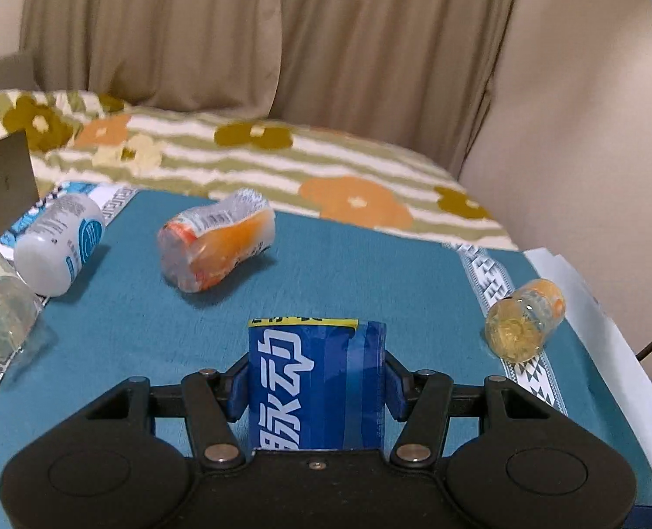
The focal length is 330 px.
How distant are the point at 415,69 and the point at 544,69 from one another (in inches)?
21.67

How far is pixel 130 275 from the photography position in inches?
9.07

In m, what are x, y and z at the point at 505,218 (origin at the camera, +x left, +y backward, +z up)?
(-0.648, -1.039, 0.175)

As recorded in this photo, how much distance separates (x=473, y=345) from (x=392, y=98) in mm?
1283

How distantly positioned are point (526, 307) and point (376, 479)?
0.23 m

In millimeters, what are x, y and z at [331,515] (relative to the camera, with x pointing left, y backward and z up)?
(-1, -42, -42)

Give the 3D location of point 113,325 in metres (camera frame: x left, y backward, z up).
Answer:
(0.150, -0.192, -0.041)

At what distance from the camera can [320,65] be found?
1.16m

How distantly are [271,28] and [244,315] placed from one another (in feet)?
3.76

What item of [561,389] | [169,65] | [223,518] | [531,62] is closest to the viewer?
[223,518]

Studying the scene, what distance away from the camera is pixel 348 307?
261 mm

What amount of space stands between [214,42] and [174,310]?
4.059 ft

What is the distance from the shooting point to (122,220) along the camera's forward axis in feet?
0.92

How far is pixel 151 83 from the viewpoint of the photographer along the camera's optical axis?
1.15m

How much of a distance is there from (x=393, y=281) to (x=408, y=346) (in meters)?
0.08

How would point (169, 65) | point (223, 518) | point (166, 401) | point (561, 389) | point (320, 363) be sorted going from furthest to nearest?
point (169, 65) > point (561, 389) > point (320, 363) > point (166, 401) > point (223, 518)

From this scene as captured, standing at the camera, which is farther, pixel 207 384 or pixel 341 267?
pixel 341 267

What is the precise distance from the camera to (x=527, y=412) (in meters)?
0.07

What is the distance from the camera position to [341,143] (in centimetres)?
106.8

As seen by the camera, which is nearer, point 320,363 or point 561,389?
point 320,363

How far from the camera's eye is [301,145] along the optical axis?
3.205ft

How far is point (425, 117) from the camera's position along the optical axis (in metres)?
1.31

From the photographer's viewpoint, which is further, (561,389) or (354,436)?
(561,389)
